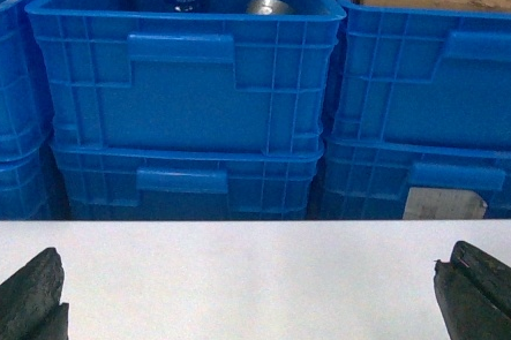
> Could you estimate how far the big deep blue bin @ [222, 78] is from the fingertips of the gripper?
15.2 in
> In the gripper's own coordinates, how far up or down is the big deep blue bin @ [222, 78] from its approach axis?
down: 4.3 in
